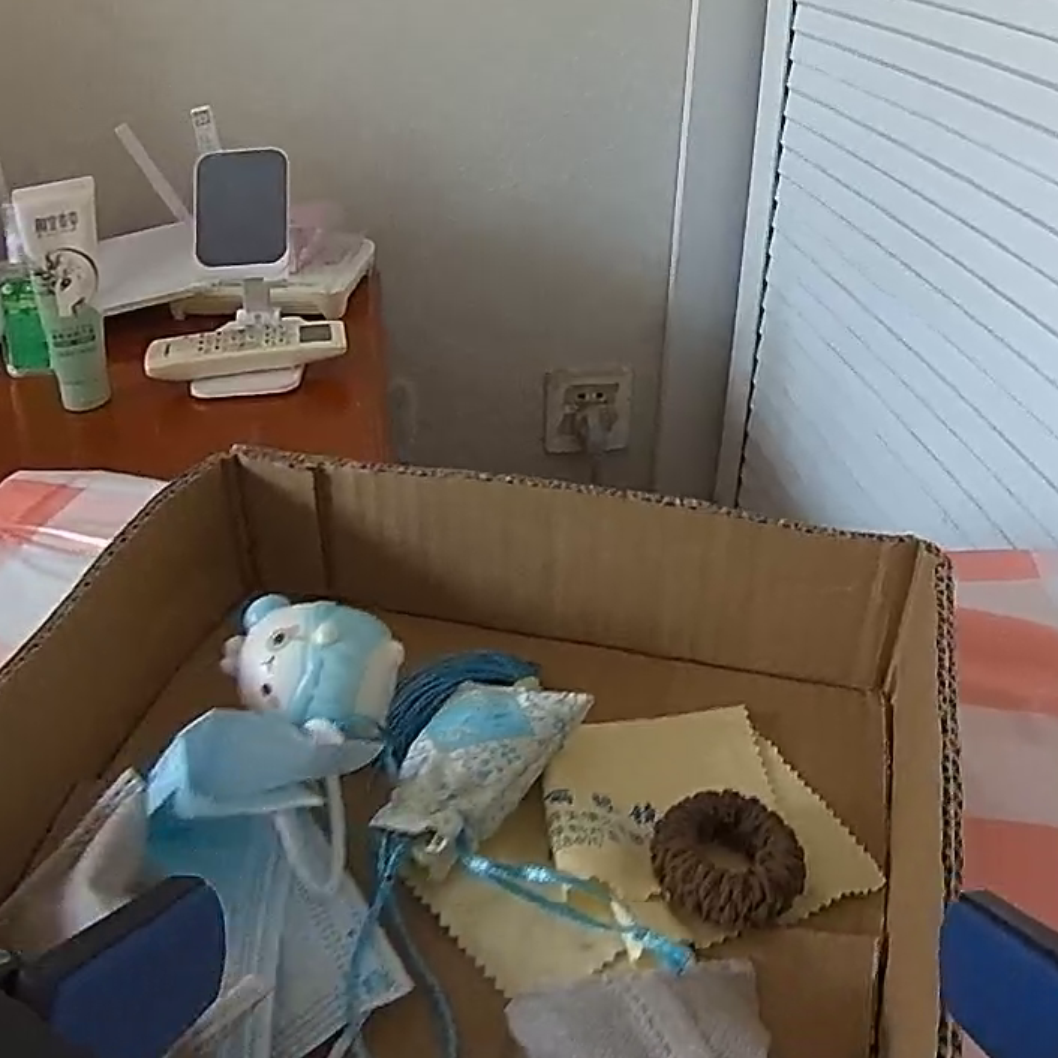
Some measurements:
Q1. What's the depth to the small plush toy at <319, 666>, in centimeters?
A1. 31.7

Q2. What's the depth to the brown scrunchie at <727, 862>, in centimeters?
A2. 30.5

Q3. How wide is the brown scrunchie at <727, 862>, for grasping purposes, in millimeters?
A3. 43

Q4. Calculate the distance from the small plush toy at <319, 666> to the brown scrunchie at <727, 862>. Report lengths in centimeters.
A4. 12.9

